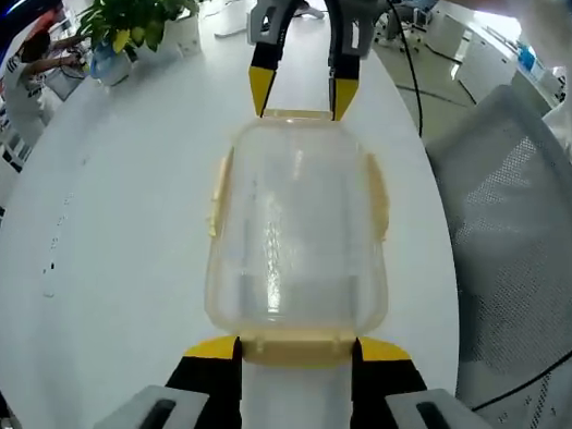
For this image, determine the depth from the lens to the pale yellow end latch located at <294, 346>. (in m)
Close to 0.110 meters.
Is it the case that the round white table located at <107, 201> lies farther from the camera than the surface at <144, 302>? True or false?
True
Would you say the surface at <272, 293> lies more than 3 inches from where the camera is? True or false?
True
